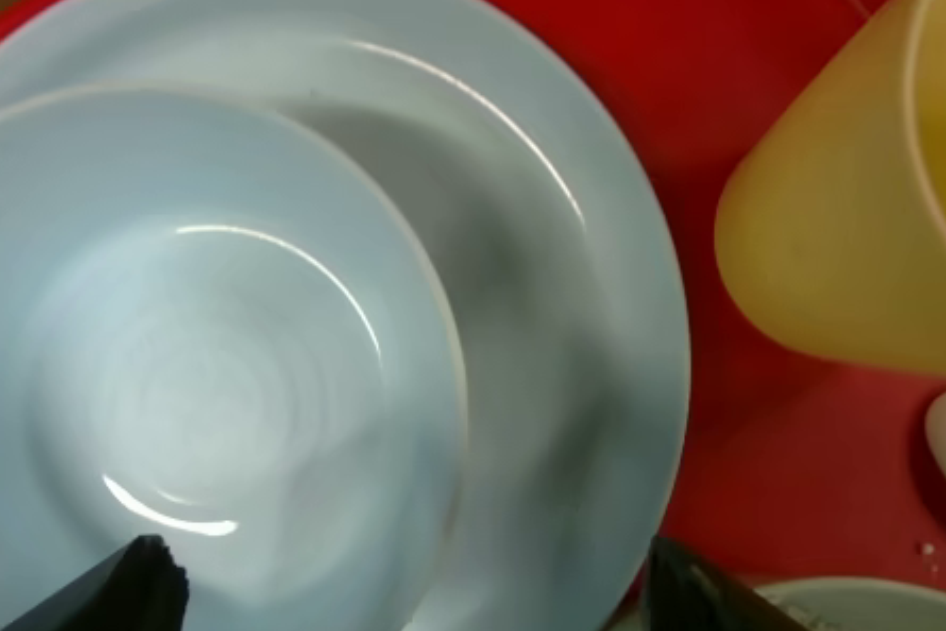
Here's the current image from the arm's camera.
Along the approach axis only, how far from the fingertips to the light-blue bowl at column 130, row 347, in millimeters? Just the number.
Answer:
77
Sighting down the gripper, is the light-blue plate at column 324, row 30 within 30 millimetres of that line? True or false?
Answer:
False
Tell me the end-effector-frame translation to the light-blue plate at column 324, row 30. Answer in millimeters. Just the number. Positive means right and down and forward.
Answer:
-21, -64, 109
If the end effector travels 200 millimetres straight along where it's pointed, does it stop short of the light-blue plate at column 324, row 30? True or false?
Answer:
False
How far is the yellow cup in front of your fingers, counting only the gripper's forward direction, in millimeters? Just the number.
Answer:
16
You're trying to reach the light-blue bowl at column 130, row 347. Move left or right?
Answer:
left
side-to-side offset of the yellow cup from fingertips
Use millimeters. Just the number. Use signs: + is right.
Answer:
65
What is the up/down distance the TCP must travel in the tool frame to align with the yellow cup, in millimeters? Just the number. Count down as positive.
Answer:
-46
